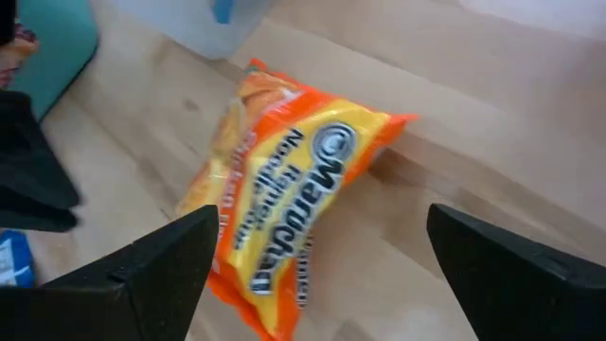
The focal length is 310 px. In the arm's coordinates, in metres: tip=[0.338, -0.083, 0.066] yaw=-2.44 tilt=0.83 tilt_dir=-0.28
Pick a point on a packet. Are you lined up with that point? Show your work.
Packet: pixel (299, 138)
Spot straight below the gripper: (385, 235)
Error right in the picture ≈ -0.027 m
Error up in the picture ≈ 0.045 m
Picture right, in the arm's axes = (cos(yaw), sin(yaw)) = (cos(-2.44), sin(-2.44)) = (-0.764, -0.645)
Picture up, in the arm's axes = (-sin(yaw), cos(yaw)) = (0.645, -0.764)
Move = error right × picture right + error up × picture up = -0.027 × (-0.764, -0.645) + 0.045 × (0.645, -0.764) = (0.050, -0.017) m
Goal = tip + move = (0.338, -0.083) + (0.050, -0.017) = (0.388, -0.100) m
Distance to move = √(0.050² + (-0.017)²) = 0.053 m
Lined up (within 0.02 m)? 0.053 ≥ 0.02, so no
